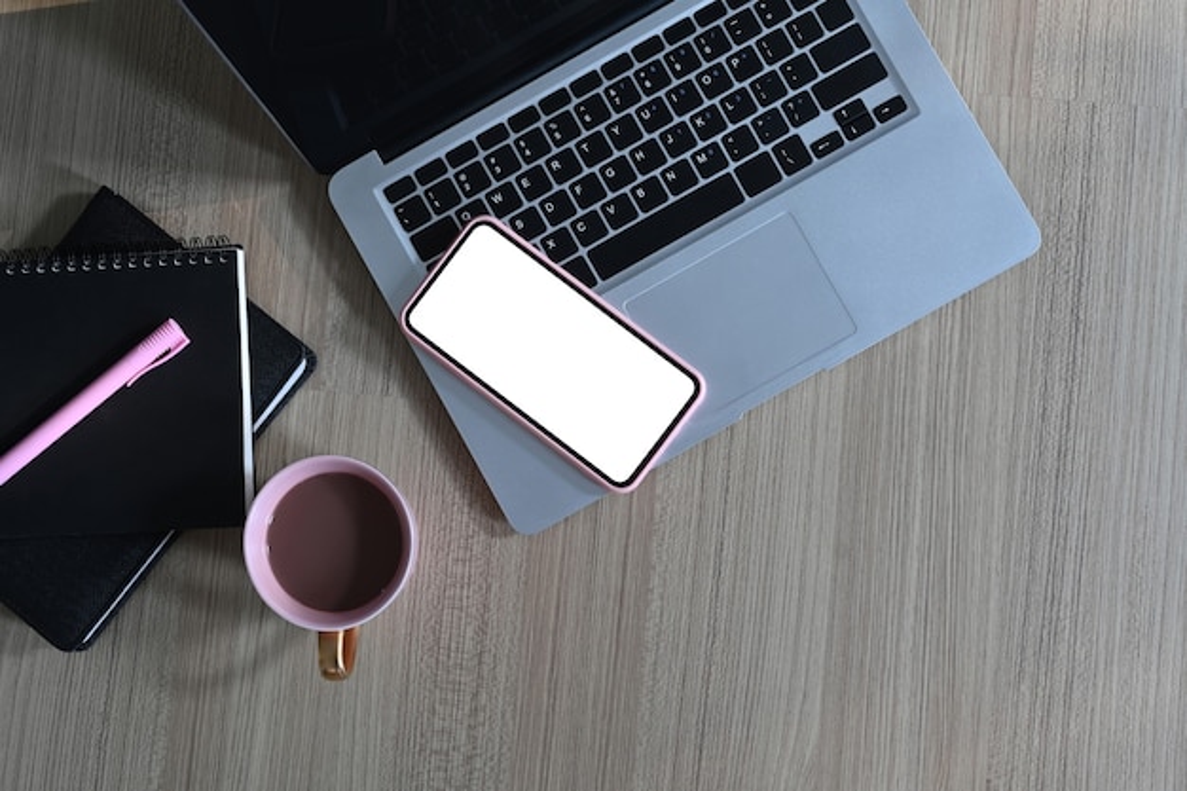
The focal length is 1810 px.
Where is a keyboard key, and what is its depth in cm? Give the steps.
Position in the image: (666, 226)
Endpoints: (594, 266), (736, 186)
Apparent size = sqrt((736 - 594)^2 + (266 - 186)^2) = 163 px
Physical size ≈ 8.7 cm
Distance from the camera = focal length * physical size / apparent size = 1810 * 8.7 / 163 = 96.6 cm
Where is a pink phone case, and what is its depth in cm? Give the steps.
Position in the image: (518, 414)
Endpoints: (438, 262), (666, 444)
Apparent size = sqrt((666 - 438)^2 + (444 - 262)^2) = 292 px
Physical size ≈ 15.4 cm
Distance from the camera = focal length * physical size / apparent size = 1810 * 15.4 / 292 = 95.5 cm
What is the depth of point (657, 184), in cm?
97.0
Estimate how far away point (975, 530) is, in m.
0.969
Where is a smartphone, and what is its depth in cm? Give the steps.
Position in the image: (552, 355)
Endpoints: (435, 268), (666, 442)
Apparent size = sqrt((666 - 435)^2 + (442 - 268)^2) = 289 px
Physical size ≈ 15.4 cm
Distance from the camera = focal length * physical size / apparent size = 1810 * 15.4 / 289 = 96.4 cm
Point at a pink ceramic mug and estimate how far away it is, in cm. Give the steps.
Position in the image: (330, 551)
Endpoints: (325, 456), (336, 678)
Apparent size = sqrt((336 - 325)^2 + (678 - 456)^2) = 222 px
Physical size ≈ 11.6 cm
Distance from the camera = focal length * physical size / apparent size = 1810 * 11.6 / 222 = 94.6 cm
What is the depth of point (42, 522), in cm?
94.8
